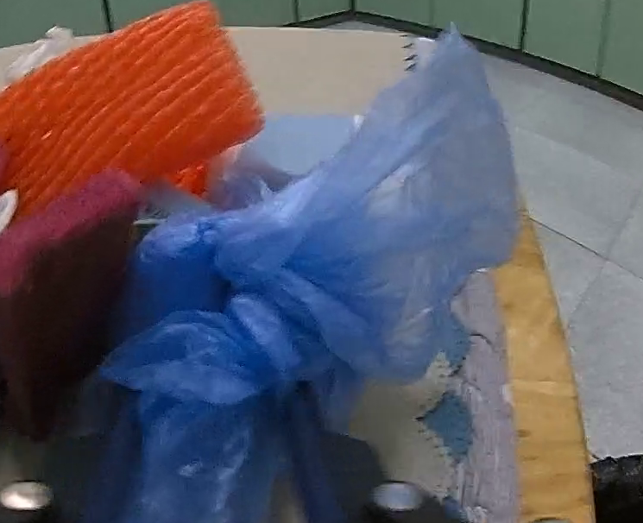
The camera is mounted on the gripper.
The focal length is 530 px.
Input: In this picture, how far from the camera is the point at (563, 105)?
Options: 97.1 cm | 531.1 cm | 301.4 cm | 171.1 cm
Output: 171.1 cm
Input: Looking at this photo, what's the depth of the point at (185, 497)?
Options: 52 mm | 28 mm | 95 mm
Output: 95 mm
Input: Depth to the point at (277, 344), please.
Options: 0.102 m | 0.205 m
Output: 0.102 m
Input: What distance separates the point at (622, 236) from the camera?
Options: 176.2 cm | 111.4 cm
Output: 111.4 cm
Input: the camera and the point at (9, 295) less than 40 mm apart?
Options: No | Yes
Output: No
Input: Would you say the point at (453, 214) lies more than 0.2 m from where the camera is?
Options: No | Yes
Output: No
